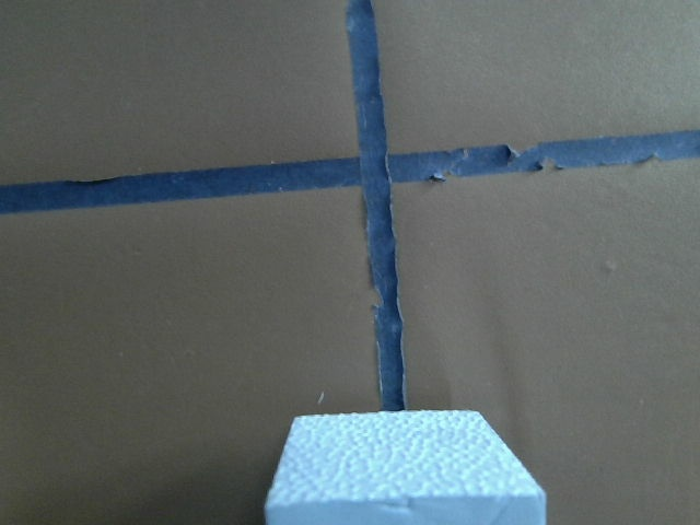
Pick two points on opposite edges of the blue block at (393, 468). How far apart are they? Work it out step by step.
True span ≈ 5.7 cm
Endpoints: (278, 468), (524, 468)
Apparent span = 524 − 278 = 246 px
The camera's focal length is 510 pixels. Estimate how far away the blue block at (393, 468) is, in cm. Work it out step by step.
Distance = focal length × true span ÷ apparent span = 510 × 5.7 ÷ 246 = 11.8 cm
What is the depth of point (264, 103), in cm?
17.3
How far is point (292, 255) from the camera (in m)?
0.174
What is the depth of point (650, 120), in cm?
17.8
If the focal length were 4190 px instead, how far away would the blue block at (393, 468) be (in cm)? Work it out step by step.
Distance = focal length × true span ÷ apparent span = 4190 × 5.7 ÷ 246 = 97.1 cm
